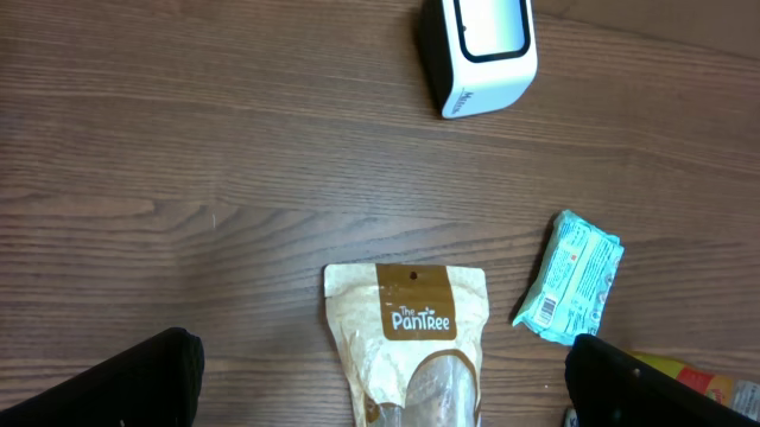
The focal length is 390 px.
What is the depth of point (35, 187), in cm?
29.6
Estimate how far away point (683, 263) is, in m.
0.431
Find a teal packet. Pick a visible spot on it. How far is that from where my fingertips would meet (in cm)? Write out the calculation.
Where the fingertips would meet: at (377, 350), depth ≈ 9.5 cm
Teal packet: at (561, 312), depth ≈ 35.8 cm
Ahead = object depth - fingertip depth = 35.8 - 9.5 = 26.3 cm
Right of the fingertips ≈ 16.9 cm
Down from the fingertips ≈ 5.8 cm
Distance = √(ahead² + right² + down²) = √(26.3² + 16.9² + 5.8²) = 31.8 cm
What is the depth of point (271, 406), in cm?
30.7
